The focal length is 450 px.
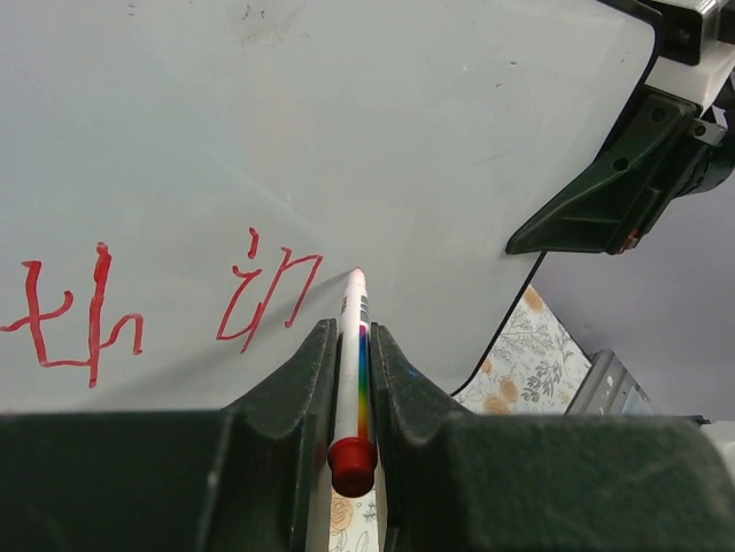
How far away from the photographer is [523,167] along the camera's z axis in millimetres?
244

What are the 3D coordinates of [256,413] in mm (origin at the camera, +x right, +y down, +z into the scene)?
(-17, 23, 77)

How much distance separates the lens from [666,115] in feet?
0.84

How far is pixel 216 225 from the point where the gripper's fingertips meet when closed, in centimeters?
6.5

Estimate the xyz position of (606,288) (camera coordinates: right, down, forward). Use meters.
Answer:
(0.357, 0.011, 0.643)

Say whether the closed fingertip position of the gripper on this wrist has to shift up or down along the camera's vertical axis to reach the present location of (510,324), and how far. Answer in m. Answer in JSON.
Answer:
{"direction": "down", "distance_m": 0.039}

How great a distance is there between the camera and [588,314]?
675 mm

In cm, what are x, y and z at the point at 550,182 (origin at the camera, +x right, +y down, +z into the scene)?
(11.5, -5.9, 26.9)

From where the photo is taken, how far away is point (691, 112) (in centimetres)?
25.6

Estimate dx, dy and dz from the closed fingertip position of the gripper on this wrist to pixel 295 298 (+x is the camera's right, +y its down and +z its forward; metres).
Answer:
(-0.028, -0.010, 0.060)

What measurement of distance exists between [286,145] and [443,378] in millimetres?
255

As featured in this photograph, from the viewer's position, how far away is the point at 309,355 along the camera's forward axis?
0.11 m

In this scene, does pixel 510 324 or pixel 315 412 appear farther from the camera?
pixel 510 324

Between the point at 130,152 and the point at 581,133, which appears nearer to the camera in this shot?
the point at 130,152

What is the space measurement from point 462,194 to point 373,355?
14.2cm

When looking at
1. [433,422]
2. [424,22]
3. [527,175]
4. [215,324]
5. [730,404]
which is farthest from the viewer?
[730,404]

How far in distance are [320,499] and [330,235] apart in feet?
0.42

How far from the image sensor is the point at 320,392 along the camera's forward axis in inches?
3.50

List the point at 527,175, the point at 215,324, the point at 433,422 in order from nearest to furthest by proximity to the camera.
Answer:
the point at 433,422
the point at 215,324
the point at 527,175

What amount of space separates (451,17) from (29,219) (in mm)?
156

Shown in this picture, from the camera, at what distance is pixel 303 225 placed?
0.19 metres

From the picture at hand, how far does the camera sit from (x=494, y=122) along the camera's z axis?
211 millimetres

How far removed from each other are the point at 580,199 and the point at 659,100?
0.223ft

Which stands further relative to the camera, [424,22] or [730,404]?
[730,404]

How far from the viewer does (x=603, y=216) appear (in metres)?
0.29

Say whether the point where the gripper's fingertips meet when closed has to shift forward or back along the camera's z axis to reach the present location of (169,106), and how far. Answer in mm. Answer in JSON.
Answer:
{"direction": "back", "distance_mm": 18}

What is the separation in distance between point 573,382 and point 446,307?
0.39 metres
